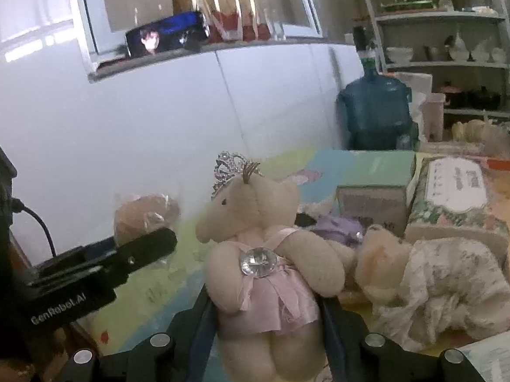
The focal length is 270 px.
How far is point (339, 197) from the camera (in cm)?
23.8
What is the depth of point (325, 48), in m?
0.848
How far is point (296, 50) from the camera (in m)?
0.689
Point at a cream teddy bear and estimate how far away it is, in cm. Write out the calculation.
Position in the image: (261, 265)
Opposite edges: (205, 278), (337, 253)
Size in pixels = √((337 - 205)² + (278 - 253)²) = 134 px
Actual size ≈ 5.5 cm
Depth = focal length · actual size / size in pixels = 270 · 5.5 / 134 = 11.1 cm
